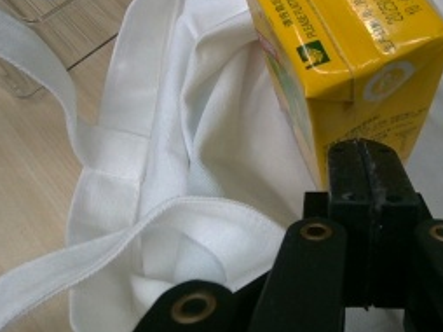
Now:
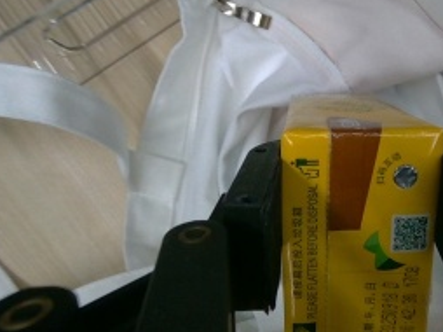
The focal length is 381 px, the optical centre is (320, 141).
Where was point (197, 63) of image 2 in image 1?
[162, 29]
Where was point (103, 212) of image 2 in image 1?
[62, 211]
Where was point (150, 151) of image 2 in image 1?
[112, 125]
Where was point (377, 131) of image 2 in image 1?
moved
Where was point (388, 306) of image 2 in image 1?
moved
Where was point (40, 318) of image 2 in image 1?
on the gripper
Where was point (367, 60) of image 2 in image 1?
out of view
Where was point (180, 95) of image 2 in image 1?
[144, 61]
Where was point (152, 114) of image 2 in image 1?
[112, 81]
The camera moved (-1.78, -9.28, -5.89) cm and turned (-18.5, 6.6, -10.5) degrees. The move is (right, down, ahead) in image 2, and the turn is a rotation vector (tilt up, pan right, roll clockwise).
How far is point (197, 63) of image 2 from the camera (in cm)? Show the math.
Match in image 1: (162, 29)
Lens distortion: small
Without the rotation = (162, 29) rotated by (18.5, -6.6, 10.5) degrees = (113, -179)
Disparity in y = -179 − 63 = -242 px
Pixels from centre = -179 − 141 = -320 px
Depth = (focal length × move down − pixels from centre × move ahead) / disparity = (381 × (-9.28) − (-320) × (-5.89)) / (-242) = (-3535.68 − 1884.8) / (-242) = -5420.48 / (-242) = 22.4 cm
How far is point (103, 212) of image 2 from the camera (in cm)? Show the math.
Match in image 1: (62, 211)
Lens distortion: small
Without the rotation = (62, 211) rotated by (18.5, -6.6, 10.5) degrees = (-10, 30)
Disparity in y = 30 − 212 = -182 px
Pixels from centre = 30 − 141 = -111 px
Depth = (focal length × move down − pixels from centre × move ahead) / disparity = (381 × (-9.28) − (-111) × (-5.89)) / (-182) = (-3535.68 − 653.79) / (-182) = -4189.47 / (-182) = 23.0 cm
